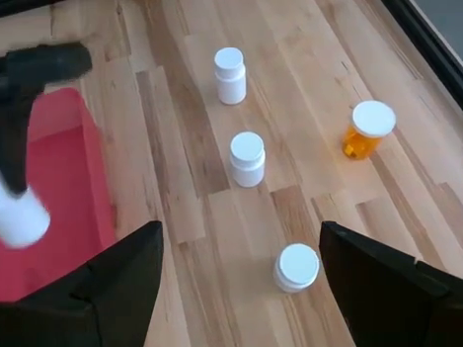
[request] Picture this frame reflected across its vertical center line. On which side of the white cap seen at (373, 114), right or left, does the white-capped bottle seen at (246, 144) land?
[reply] Right.
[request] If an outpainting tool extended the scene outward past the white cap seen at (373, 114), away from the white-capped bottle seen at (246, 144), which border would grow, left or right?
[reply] Right.
